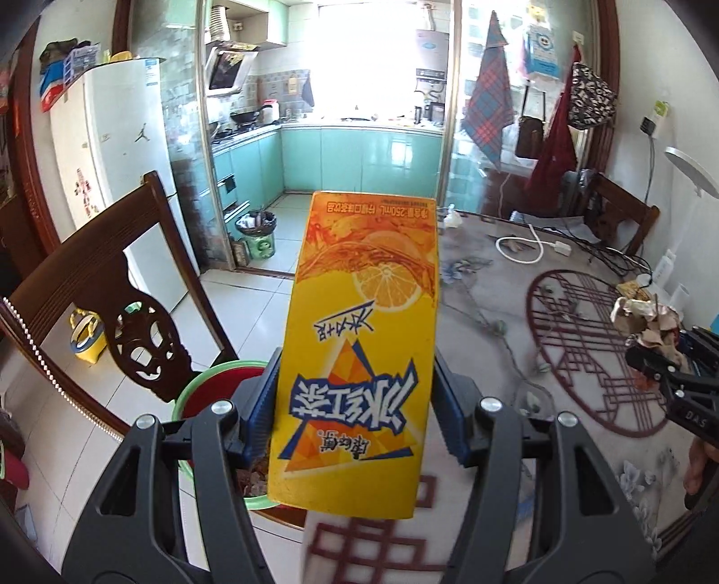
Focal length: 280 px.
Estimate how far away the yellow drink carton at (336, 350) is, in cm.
9.9
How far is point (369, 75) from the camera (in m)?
2.33
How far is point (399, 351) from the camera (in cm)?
9.3
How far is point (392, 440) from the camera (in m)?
0.08
